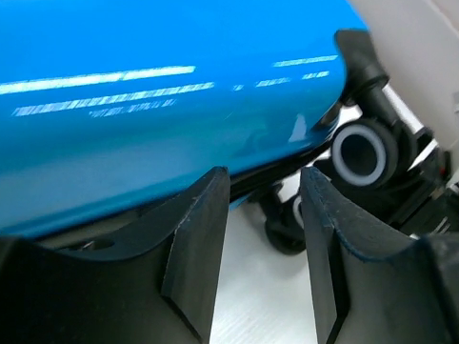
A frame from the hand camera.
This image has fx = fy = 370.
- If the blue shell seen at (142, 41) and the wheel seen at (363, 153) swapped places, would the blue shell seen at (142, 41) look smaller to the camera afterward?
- Yes
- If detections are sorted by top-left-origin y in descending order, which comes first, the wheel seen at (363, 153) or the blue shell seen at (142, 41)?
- The wheel
